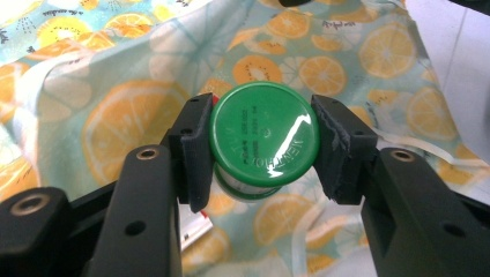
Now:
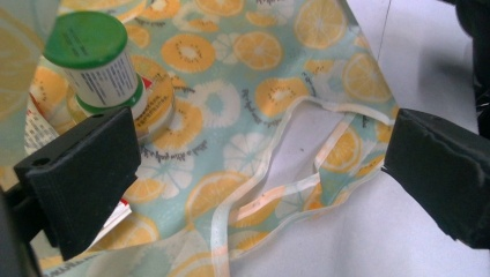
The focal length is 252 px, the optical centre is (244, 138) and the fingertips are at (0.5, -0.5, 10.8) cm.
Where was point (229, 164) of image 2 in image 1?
[293, 187]
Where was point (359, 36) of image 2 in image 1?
[428, 69]
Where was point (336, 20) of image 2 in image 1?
[406, 51]
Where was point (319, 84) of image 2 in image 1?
[381, 115]
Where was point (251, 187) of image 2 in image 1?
[317, 213]
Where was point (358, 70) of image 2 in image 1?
[424, 105]
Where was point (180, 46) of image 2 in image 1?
[250, 68]
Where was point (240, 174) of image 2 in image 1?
[304, 198]
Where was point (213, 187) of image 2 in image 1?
[278, 208]
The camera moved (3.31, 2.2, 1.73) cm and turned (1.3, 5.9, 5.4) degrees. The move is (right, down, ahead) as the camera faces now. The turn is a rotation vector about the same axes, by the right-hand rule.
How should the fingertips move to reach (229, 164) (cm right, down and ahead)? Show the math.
Match in image 1: (293, 187)
Lens distortion: small
Corrected for the turn = (293, 187) rotated by (-1.3, -5.9, -5.4) degrees = (271, 189)
Shift in x = 271 - 229 = 42 px
Pixels from centre = 271 - 244 = 27 px
Depth = (focal length * move right - pixels from centre * move ahead) / shift = (252 * 3.31 - 27 * 1.73) / 42 = (834.12 - 46.71) / 42 = 787.41 / 42 = 18.7 cm
Right of the camera = (x - centre x) * depth / focal length = (229 - 244) * 18.7 / 252 = -1.1 cm
Down from the camera = (y - centre y) * depth / focal length = (164 - 138) * 18.7 / 252 = 1.9 cm
Offset = (right, down, depth) - fingertips = (-1.1, 1.9, 18.7) - (0.5, -0.5, 10.8) = (-1.6, 2.4, 7.9) cm
Would closing now pinch that exact spot? no
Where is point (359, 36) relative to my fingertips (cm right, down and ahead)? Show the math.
Match in image 1: (428, 69)
Lens distortion: small
Corrected for the turn = (428, 69) rotated by (-1.3, -5.9, -5.4) degrees = (384, 65)
Shift in y = 65 - 36 = 29 px
Pixels from centre = 65 - 138 = -73 px
Depth = (focal length * move down - pixels from centre * move ahead) / shift = (252 * 2.2 - (-73) * 1.73) / 29 = (554.4 - (-126.29)) / 29 = 680.69 / 29 = 23.5 cm
Right of the camera ~ 10.8 cm
Down from the camera ~ -9.6 cm
Offset = (right, down, depth) - fingertips = (10.8, -9.6, 23.5) - (0.5, -0.5, 10.8) = (10.3, -9.1, 12.7) cm
Would closing now pinch that exact spot? no
